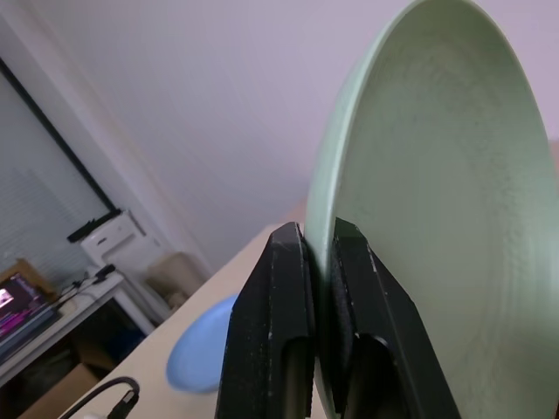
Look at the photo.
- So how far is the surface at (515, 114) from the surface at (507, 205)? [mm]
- Close to 48 mm.
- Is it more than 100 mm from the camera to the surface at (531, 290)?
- yep
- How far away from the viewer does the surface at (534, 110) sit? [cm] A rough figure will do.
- Roughly 17 cm from the viewpoint.
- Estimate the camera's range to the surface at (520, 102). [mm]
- The depth is 172 mm.
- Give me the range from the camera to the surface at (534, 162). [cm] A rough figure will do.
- Approximately 18 cm.
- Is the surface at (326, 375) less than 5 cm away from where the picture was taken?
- nope
